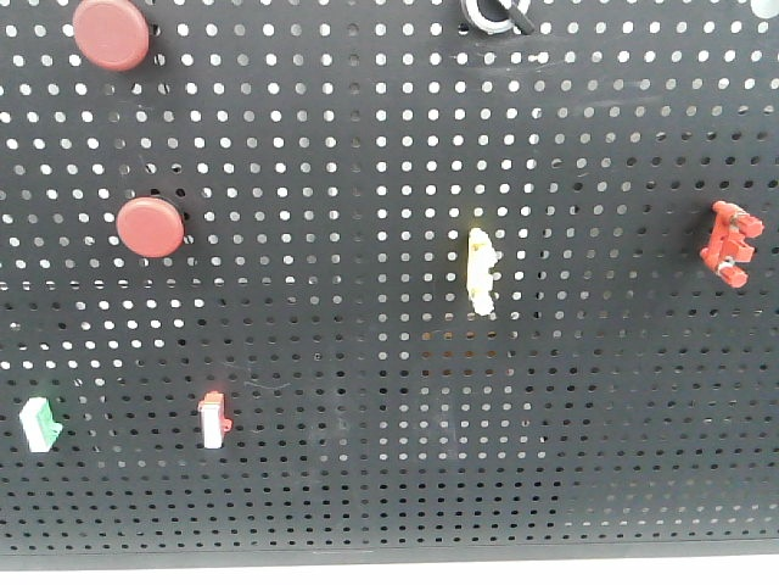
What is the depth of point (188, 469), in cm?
48.1
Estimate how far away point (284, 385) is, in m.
0.449
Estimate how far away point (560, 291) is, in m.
0.420
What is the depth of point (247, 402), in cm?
45.4
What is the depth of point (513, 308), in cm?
42.4
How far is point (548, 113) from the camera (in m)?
0.366
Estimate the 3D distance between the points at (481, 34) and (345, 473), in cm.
33.8
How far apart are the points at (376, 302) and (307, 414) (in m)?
0.110
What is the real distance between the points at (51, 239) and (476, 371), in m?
0.304
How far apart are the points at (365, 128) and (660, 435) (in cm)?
33.3
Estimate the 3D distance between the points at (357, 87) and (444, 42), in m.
0.057
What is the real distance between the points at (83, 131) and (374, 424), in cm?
28.5
